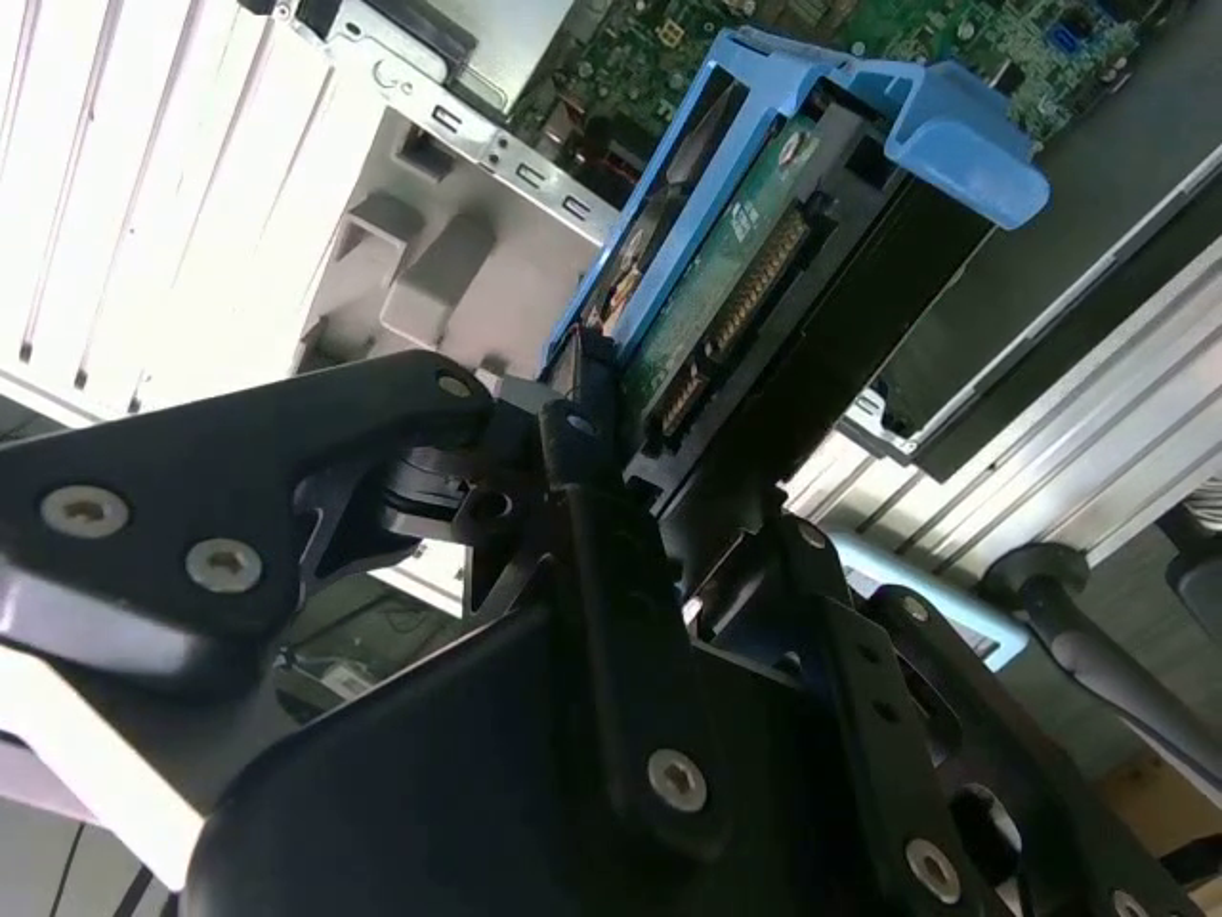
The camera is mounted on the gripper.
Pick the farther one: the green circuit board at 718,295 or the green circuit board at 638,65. The green circuit board at 638,65
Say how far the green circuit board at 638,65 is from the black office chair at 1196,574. 64.1 centimetres
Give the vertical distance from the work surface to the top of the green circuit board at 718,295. 37.6 centimetres
